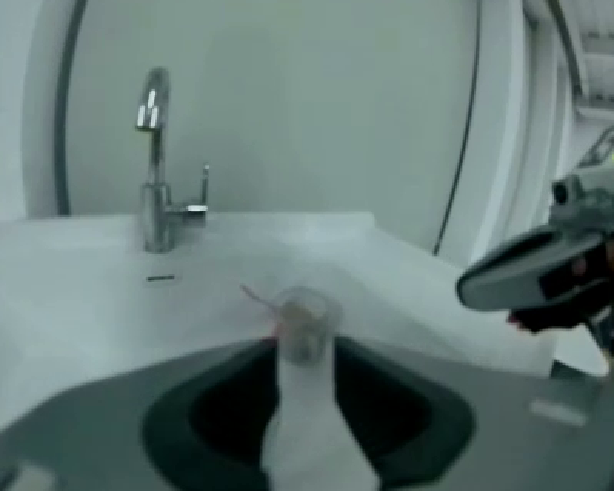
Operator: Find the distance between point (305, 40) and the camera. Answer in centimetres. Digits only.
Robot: 47.6
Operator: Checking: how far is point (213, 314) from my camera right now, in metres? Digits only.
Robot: 0.362
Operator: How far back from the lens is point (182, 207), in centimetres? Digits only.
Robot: 33.4
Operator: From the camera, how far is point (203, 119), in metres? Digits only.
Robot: 0.448
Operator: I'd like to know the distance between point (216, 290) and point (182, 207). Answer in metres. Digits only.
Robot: 0.144
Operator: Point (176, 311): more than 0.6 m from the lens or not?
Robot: no
